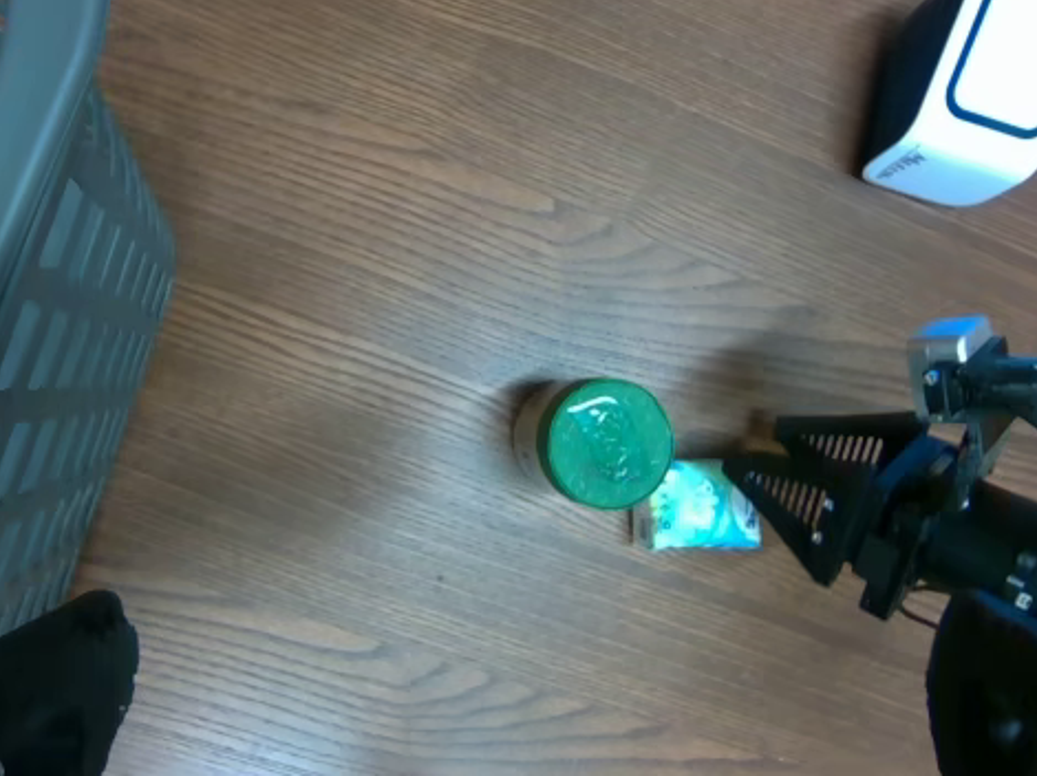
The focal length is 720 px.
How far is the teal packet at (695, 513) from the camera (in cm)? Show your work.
Actual span ≈ 5.0 cm
Endpoints: (694, 461), (696, 547)
Apparent span = sqrt((696 - 694)^2 + (547 - 461)^2) = 86 px
Distance from the camera = focal length * actual span / apparent span = 720 * 5.0 / 86 = 41.9 cm
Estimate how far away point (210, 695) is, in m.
0.401
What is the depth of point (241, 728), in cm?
40.3
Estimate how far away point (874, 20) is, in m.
0.479
